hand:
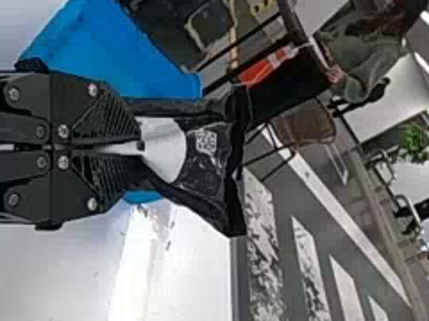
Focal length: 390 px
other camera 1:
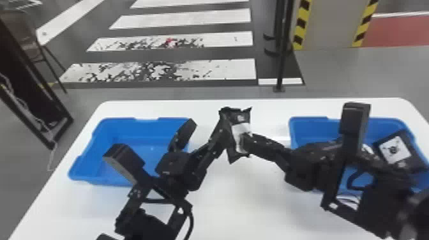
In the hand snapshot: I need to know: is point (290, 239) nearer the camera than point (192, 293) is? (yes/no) no
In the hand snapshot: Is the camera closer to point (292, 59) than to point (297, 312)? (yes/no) yes
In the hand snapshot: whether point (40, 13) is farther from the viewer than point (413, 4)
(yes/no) no
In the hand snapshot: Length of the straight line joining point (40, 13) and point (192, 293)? 42 centimeters
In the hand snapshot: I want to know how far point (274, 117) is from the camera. 209 centimeters
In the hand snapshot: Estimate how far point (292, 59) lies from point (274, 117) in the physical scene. 32 centimeters
